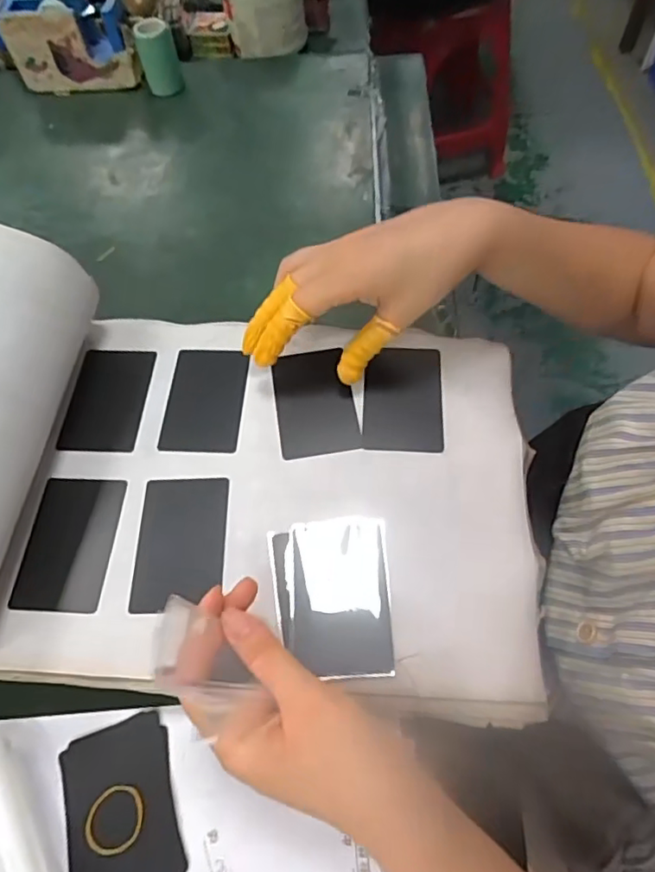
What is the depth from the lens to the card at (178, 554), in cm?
34.7
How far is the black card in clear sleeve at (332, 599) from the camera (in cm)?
32.7
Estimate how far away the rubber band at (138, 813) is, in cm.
30.9
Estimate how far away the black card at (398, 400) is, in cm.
39.0
